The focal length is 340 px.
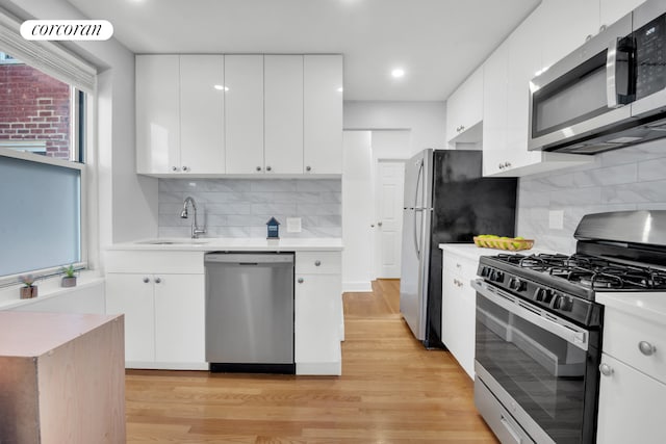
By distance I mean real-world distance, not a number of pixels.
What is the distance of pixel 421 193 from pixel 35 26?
253 cm

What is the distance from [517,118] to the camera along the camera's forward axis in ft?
7.27

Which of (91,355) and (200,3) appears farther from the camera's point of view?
(200,3)

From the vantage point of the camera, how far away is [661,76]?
3.74 feet

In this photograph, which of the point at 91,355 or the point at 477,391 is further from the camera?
the point at 477,391

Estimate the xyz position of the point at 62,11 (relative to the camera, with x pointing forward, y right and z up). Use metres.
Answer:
(2.10, -1.66, 1.29)

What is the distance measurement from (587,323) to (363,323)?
2.55m

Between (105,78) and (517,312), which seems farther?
(105,78)

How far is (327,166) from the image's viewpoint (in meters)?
2.80

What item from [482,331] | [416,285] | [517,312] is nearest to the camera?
[517,312]

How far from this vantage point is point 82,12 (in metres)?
2.24

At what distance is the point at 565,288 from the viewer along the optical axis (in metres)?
1.24

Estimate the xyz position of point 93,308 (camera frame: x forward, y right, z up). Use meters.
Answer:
(2.35, -1.66, -0.60)

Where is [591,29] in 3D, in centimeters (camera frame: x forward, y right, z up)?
(162, 123, 92)

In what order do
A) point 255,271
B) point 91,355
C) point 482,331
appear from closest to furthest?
point 91,355
point 482,331
point 255,271

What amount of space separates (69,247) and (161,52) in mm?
1655

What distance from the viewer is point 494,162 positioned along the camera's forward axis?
251cm

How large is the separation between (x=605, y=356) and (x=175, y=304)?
2422 millimetres

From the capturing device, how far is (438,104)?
3.96 m

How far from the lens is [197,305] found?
2436 millimetres

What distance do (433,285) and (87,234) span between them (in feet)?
8.87

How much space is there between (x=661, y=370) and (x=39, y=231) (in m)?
2.98

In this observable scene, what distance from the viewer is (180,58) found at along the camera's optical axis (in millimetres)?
2758
